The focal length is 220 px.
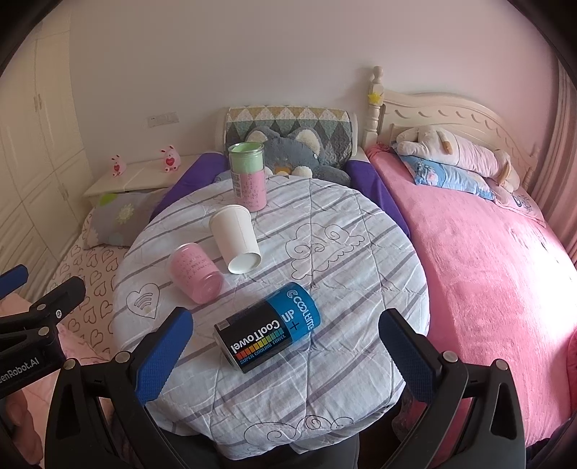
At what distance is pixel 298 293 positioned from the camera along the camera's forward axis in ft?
0.804

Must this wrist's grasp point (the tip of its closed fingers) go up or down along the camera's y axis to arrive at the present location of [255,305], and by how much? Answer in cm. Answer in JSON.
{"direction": "down", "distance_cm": 2.8}

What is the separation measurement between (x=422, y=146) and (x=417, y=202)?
0.421 meters

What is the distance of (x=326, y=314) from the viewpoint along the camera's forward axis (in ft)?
0.946

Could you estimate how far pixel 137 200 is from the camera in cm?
99.8

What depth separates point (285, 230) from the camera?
0.415 metres

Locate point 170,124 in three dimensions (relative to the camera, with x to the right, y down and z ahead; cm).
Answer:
(-76.0, -82.4, 118.2)

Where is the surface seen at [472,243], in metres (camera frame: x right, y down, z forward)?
(0.698, -0.015, 0.610)

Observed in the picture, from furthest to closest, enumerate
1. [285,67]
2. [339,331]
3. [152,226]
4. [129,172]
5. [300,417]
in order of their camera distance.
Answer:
[129,172]
[285,67]
[152,226]
[339,331]
[300,417]

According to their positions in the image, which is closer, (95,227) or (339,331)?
(339,331)

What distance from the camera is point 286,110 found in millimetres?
1031

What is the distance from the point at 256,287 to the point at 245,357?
0.434ft

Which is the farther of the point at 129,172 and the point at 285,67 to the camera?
the point at 129,172

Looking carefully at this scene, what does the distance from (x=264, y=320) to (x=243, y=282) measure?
0.117 metres

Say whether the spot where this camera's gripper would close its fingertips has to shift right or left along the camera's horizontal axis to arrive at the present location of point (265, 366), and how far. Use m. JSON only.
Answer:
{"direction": "left", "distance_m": 0.024}

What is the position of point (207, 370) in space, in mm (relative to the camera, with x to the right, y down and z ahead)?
(-93, 149, 229)

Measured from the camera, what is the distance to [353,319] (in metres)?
0.280

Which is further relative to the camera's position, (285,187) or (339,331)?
(285,187)

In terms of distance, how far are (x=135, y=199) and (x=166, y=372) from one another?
124.8cm

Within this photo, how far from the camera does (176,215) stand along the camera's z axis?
0.448m

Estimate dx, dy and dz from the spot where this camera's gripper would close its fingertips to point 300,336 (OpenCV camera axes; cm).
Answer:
(1.7, 6.3, 10.8)

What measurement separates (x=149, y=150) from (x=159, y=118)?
268 millimetres

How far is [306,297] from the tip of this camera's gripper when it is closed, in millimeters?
116

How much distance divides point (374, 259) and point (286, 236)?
162 millimetres

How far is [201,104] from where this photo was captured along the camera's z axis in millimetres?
1102

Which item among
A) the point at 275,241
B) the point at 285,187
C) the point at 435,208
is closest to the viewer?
the point at 275,241

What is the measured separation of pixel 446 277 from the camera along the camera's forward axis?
522 mm
